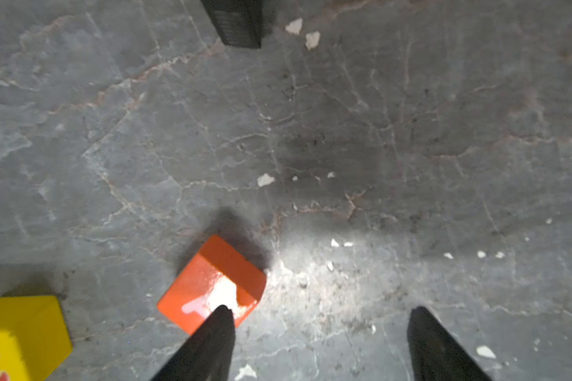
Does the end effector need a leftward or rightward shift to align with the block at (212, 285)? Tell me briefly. Left, that's it.
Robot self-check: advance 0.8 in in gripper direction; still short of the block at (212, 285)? No
